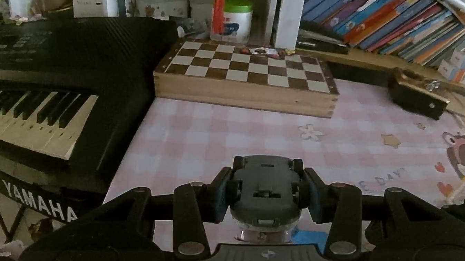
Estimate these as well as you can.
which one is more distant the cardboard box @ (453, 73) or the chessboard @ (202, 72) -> cardboard box
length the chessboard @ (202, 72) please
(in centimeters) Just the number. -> 28.6
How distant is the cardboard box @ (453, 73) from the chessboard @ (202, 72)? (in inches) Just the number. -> 25.1
